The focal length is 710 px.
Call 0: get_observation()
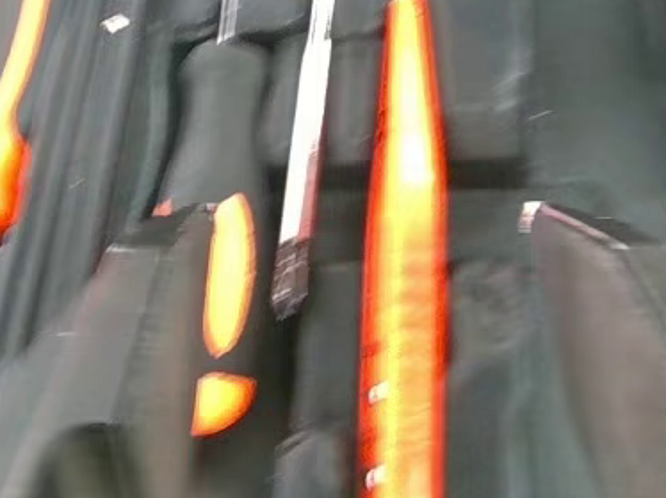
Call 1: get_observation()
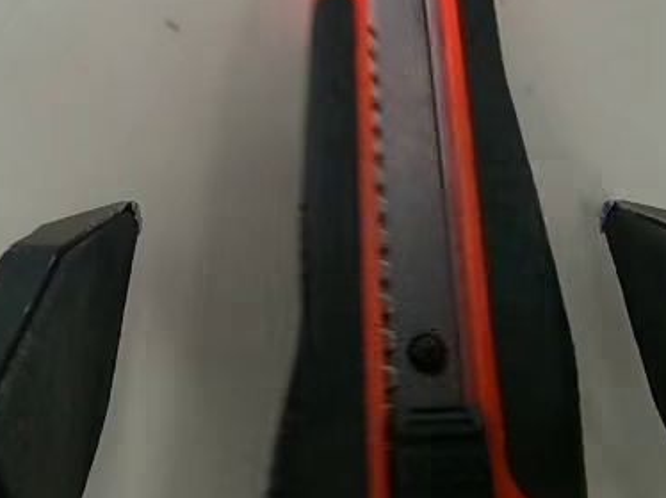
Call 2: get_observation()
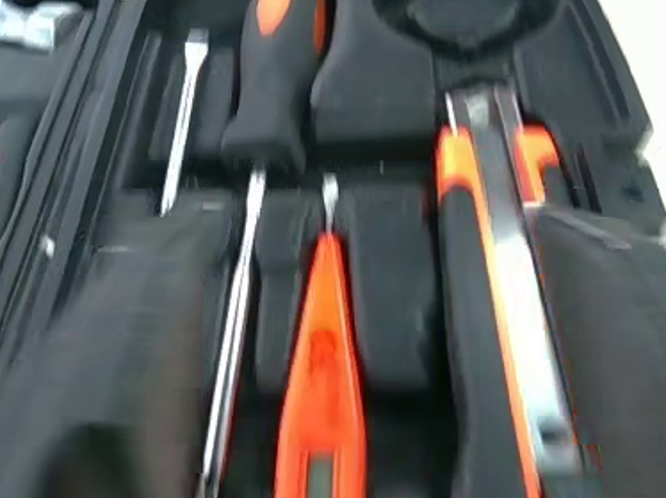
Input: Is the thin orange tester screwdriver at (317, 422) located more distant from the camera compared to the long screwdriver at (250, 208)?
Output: No
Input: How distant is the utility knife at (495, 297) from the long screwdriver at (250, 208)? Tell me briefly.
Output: Close to 6.4 cm.
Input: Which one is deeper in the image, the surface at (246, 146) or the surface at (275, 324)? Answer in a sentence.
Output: The surface at (246, 146) is deeper.
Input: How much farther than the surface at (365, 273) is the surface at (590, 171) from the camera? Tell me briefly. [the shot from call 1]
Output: Approximately 2.2 cm.
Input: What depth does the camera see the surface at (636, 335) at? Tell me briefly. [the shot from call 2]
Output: Somewhere near 7.5 cm.
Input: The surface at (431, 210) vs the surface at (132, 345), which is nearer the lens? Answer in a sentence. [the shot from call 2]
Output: The surface at (132, 345) is nearer the lens.
